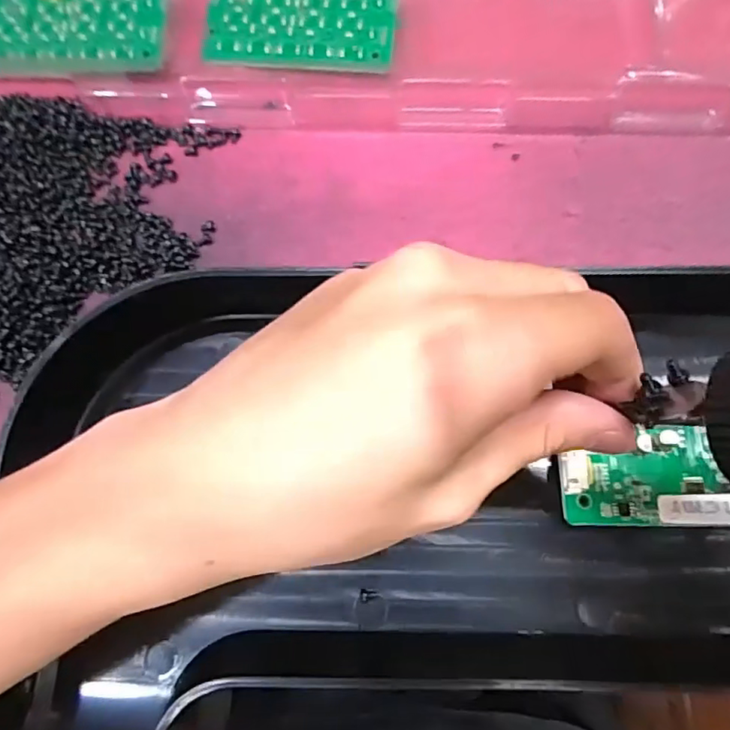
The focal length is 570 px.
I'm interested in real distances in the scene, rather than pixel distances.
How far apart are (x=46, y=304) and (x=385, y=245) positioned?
0.480 feet

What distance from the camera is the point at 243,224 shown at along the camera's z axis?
25.6 centimetres

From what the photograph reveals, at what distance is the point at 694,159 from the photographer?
263 mm

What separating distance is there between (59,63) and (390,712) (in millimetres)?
393

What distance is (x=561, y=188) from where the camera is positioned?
0.850ft

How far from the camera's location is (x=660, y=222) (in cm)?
25.3

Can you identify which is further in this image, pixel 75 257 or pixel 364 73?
pixel 364 73

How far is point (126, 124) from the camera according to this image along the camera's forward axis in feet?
0.874

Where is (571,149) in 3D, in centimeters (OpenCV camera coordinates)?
(9.7, -10.2, 26.6)

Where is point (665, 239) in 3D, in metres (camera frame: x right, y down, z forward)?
(0.133, -0.056, 0.251)

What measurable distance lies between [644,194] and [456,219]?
0.283 feet

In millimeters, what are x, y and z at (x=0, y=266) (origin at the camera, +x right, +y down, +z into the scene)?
(-153, -41, 238)

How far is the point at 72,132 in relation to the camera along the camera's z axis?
0.261 metres

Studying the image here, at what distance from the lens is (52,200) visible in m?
0.253

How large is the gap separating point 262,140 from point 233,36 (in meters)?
0.059

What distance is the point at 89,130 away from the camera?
0.263 metres

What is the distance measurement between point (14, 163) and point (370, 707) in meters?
0.347

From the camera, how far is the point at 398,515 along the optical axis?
5.14 inches

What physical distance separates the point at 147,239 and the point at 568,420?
7.67 inches
